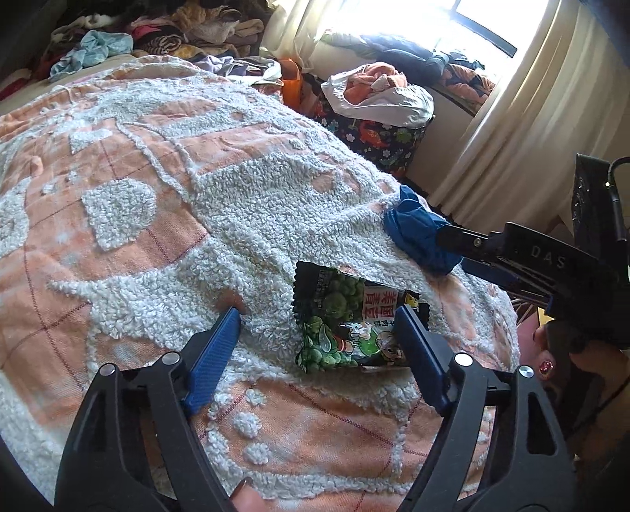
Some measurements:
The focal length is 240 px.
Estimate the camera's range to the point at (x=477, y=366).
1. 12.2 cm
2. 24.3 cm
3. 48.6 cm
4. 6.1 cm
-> 4.
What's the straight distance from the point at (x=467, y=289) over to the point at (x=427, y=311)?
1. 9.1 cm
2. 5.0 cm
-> 1.
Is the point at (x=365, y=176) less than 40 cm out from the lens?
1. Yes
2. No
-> 1.
